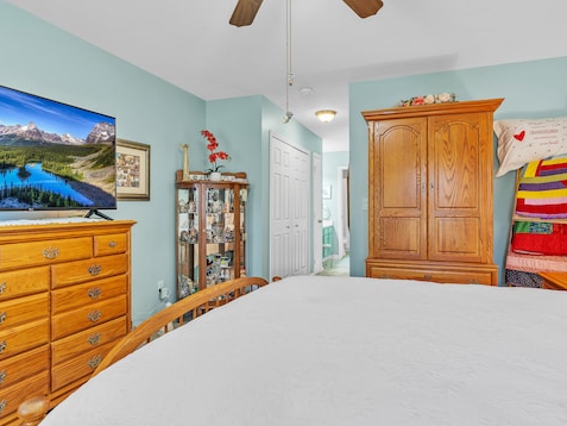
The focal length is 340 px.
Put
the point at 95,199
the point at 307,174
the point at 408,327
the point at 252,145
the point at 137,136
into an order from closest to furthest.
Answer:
the point at 408,327 → the point at 95,199 → the point at 137,136 → the point at 252,145 → the point at 307,174

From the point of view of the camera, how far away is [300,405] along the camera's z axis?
2.26ft

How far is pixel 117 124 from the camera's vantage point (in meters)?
3.00

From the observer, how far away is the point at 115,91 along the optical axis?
299 centimetres

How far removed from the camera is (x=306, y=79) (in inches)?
137

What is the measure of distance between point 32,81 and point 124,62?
0.88 m

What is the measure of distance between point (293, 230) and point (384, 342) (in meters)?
3.96

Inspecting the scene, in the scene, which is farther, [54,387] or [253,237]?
[253,237]

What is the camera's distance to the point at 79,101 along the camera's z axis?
2670 mm

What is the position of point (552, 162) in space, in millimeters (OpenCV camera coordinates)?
(2221, -420, 2758)

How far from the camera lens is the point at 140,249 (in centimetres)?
325

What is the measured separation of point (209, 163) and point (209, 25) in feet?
6.34

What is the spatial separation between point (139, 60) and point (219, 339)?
2.89m

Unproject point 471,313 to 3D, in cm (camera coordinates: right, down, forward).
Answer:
(69, 37, 124)

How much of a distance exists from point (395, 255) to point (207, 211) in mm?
1954

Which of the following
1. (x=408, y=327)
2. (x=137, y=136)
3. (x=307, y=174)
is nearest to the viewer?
(x=408, y=327)

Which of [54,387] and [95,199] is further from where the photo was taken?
[95,199]

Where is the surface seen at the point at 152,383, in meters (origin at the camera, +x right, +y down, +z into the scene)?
(-0.29, 0.38, 0.78)

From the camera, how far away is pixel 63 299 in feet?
6.51

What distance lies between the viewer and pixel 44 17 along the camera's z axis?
7.73ft

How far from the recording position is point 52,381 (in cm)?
194

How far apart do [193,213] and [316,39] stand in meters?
2.12

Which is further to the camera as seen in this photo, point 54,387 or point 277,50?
point 277,50
